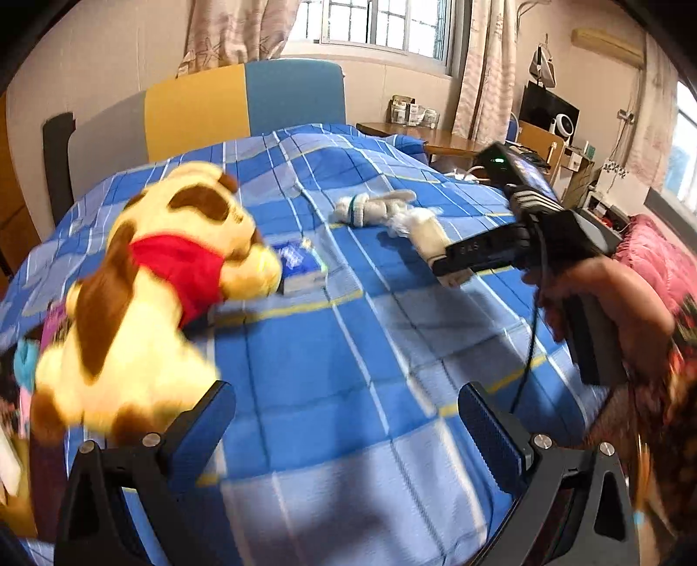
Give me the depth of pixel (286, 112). About 764 millimetres
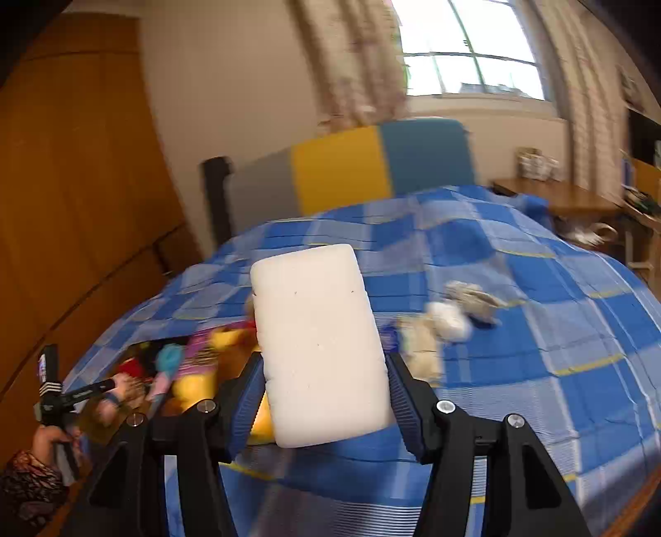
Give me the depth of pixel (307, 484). About 210 millimetres
